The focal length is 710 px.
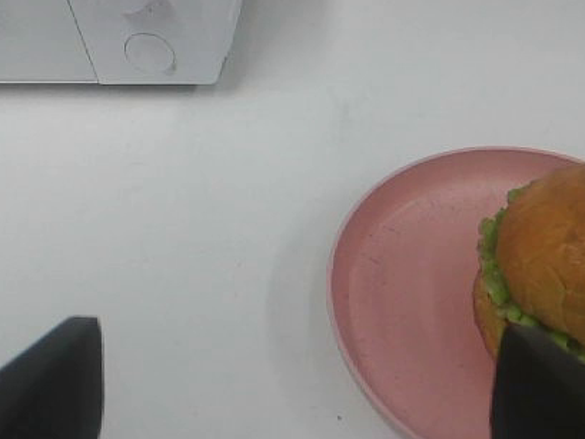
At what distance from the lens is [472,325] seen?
396mm

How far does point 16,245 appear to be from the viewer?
1.537ft

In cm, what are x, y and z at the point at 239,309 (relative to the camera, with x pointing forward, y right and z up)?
(42.0, -3.1, -5.2)

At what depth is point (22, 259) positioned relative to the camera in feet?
1.513

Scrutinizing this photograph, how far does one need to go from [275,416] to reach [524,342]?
281mm

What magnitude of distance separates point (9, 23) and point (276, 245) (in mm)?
253

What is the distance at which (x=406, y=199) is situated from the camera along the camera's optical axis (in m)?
0.444

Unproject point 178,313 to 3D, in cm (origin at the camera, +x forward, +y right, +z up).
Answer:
(42.3, -6.7, -5.5)

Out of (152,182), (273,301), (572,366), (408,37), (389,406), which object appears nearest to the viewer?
(572,366)

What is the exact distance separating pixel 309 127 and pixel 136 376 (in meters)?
0.214

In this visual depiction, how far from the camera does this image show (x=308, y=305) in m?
0.417

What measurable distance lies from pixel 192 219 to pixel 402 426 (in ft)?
0.635

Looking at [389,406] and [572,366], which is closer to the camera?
[572,366]

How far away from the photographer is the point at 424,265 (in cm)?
42.2

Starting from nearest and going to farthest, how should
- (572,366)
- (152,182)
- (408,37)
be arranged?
(572,366)
(152,182)
(408,37)

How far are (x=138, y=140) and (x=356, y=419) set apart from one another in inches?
10.39

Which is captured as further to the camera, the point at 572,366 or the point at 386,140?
the point at 386,140

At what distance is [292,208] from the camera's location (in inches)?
18.34

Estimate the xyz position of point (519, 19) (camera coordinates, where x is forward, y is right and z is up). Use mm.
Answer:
(572, 184, 162)

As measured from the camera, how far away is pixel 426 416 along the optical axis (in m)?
0.364

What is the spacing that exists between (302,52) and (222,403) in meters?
0.302

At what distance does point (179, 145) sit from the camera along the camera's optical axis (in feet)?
1.688
